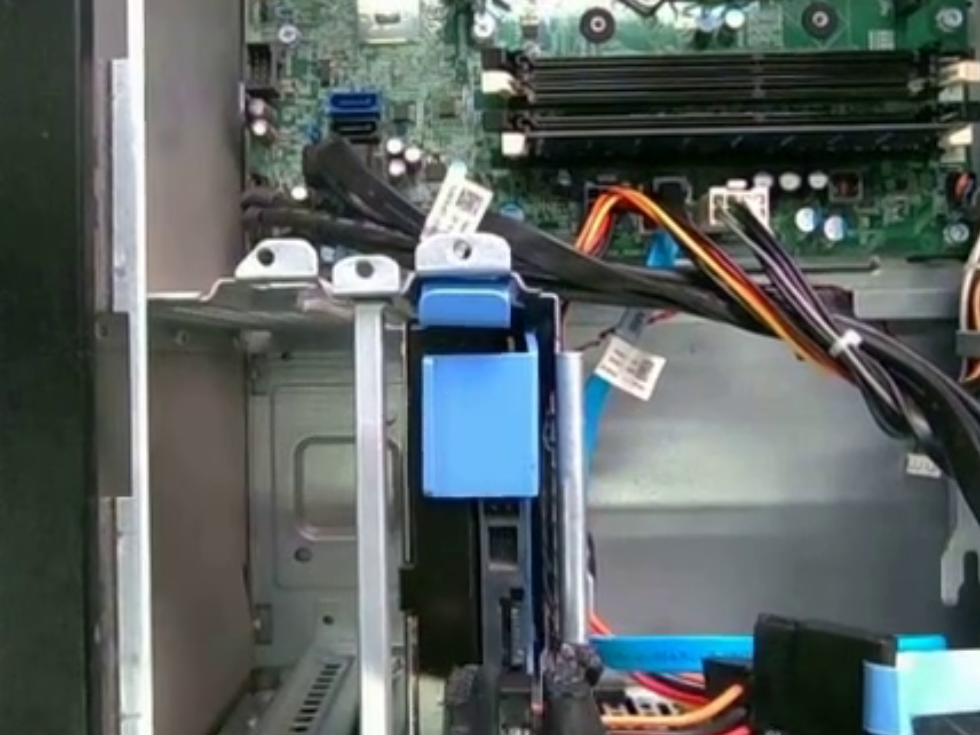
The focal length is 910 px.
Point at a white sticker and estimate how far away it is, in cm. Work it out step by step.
Position in the image: (626, 365)
Endpoints: (603, 355), (655, 380)
Apparent size = sqrt((655 - 603)^2 + (380 - 355)^2) = 58 px
Real size: about 1.7 cm
Depth = focal length * real size / apparent size = 910 * 1.7 / 58 = 26.7 cm
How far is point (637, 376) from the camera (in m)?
0.262
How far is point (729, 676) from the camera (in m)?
0.173
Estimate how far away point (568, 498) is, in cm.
17.6
